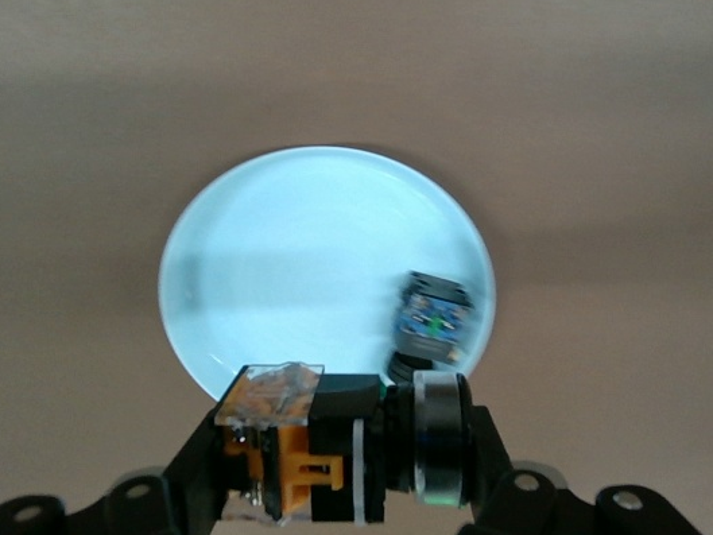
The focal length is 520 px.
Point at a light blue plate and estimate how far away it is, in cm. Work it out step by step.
Position in the image: (290, 258)
Opposite edges: (159, 282), (487, 250)
Apparent span = sqrt((487 - 159)**2 + (282 - 250)**2) = 330 px
Physical span ~ 18.1 cm
Depth = focal length * physical span / apparent span = 520 * 18.1 / 330 = 28.5 cm
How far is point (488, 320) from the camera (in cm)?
30.0
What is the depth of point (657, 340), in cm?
33.1
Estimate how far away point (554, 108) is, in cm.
27.7
